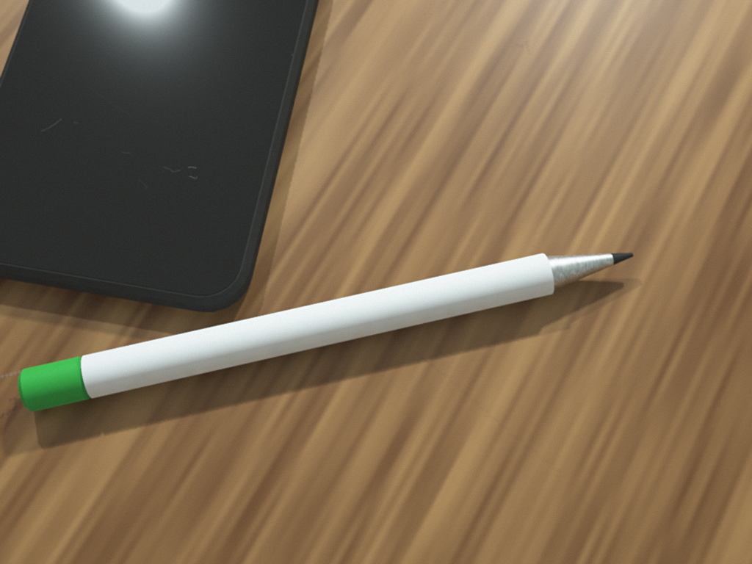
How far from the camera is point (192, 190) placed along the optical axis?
0.23m

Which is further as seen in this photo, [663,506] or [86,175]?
[86,175]

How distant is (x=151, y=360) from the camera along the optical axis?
212 millimetres

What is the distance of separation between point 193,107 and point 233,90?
1.1 centimetres

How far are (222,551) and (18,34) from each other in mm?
144

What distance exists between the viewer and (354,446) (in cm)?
21.5

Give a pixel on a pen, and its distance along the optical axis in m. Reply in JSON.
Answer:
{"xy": [303, 328], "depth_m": 0.215}

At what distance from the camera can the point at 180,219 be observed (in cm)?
22.6

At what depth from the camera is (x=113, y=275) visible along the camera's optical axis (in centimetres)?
22.1

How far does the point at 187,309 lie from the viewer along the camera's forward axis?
0.23 meters

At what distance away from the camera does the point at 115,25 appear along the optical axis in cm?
24.6

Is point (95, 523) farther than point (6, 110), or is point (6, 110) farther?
point (6, 110)

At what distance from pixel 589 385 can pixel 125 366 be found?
4.24 inches

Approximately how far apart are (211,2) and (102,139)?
0.05 meters

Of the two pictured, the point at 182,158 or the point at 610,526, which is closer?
the point at 610,526

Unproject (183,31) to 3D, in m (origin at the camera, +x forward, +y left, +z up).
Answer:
(0.245, 0.051, 0.066)

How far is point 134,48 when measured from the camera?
0.24 m

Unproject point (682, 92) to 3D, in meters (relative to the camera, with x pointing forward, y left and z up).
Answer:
(0.248, -0.082, 0.051)
